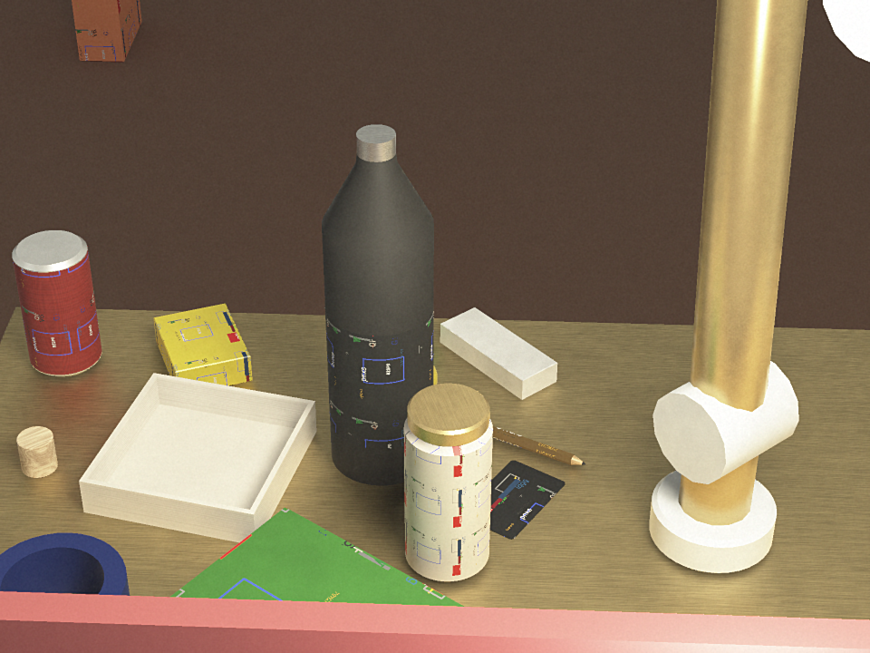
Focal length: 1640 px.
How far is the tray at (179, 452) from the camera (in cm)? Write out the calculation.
Actual size ~ 15.8 cm
Opposite edges: (108, 439), (292, 474)
Size in the image = sqrt((292 - 108)**2 + (474 - 439)**2) = 187 px
Distance from the camera = focal length * actual size / size in the image = 1640 * 15.8 / 187 = 138.6 cm
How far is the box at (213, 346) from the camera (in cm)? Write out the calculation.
Actual size ~ 7.4 cm
Opposite edges: (163, 357), (243, 341)
Size in the image = sqrt((243 - 163)**2 + (357 - 341)**2) = 82 px
Distance from the camera = focal length * actual size / size in the image = 1640 * 7.4 / 82 = 148.0 cm
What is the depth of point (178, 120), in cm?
387.5
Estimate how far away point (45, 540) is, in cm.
125.7
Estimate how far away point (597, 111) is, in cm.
391.8
